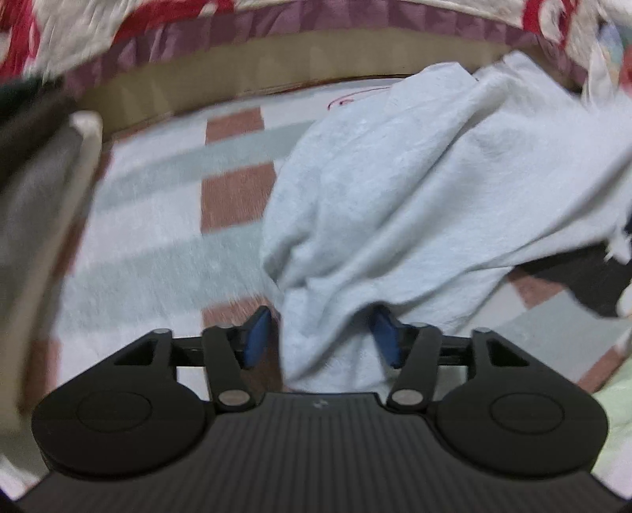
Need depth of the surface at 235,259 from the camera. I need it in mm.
195 millimeters
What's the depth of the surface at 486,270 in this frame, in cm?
14.7 centimeters
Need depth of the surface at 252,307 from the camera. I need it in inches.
6.8 inches
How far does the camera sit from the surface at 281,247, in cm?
15.2 centimeters
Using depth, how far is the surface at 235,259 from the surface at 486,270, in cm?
15.8 centimeters
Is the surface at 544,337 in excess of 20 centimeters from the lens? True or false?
false
